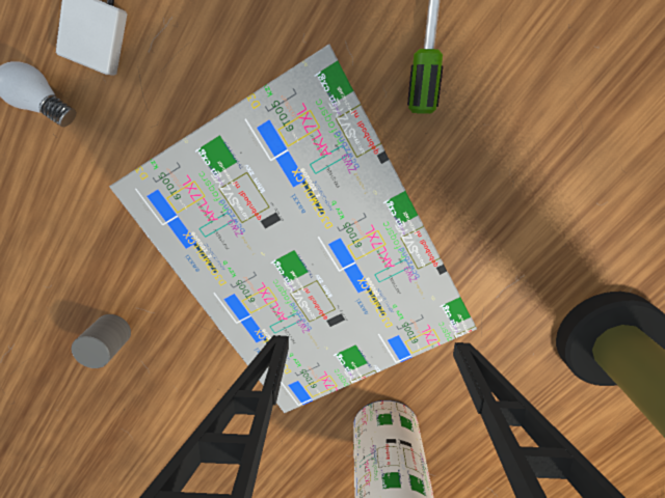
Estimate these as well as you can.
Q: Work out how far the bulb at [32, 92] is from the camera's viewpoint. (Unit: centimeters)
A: 28.7 centimeters
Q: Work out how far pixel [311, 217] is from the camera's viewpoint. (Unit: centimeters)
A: 26.0 centimeters
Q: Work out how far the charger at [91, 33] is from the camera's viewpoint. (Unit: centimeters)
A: 28.3 centimeters
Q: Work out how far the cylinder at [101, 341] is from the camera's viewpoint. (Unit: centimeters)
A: 34.9 centimeters
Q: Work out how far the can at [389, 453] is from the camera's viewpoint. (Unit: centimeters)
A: 34.5 centimeters
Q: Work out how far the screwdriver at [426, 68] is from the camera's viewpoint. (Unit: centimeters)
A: 27.8 centimeters
